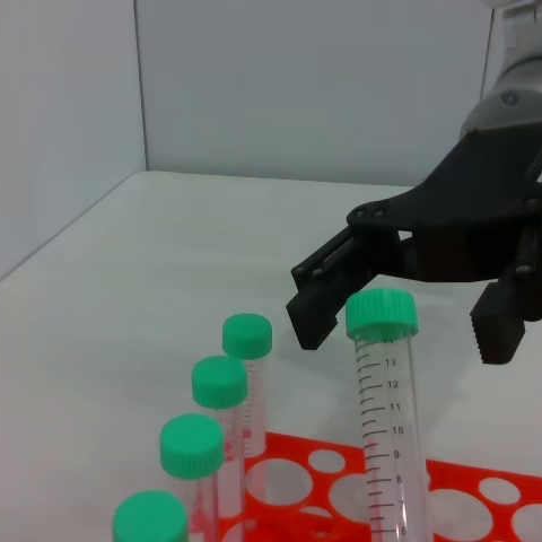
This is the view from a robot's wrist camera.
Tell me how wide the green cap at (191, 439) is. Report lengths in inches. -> about 0.8 inches
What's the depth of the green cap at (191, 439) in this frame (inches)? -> about 8.6 inches
